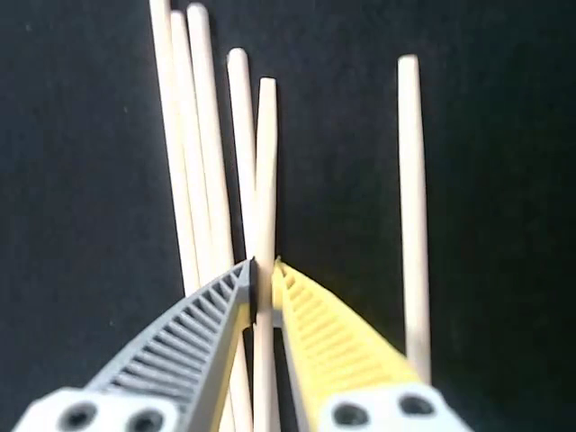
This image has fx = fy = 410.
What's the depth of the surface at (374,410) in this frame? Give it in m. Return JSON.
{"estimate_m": 0.073}
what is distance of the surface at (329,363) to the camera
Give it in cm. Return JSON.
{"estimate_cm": 9.1}
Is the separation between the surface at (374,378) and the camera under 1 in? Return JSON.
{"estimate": false}
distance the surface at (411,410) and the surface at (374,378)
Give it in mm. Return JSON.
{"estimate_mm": 10}
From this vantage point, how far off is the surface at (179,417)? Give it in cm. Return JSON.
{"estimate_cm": 7.3}
